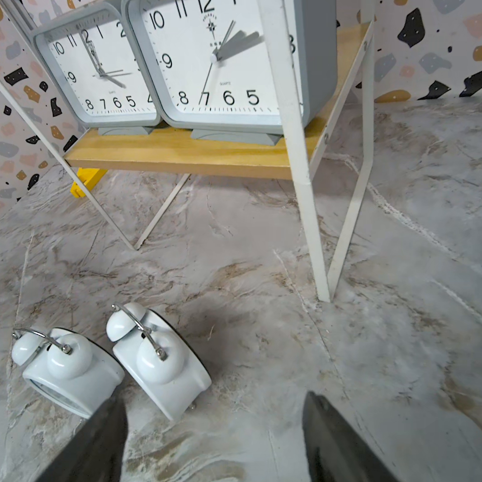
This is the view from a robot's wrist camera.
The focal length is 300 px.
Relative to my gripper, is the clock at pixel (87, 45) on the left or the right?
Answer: Hmm, left.
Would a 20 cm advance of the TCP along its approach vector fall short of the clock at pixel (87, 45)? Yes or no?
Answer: Yes
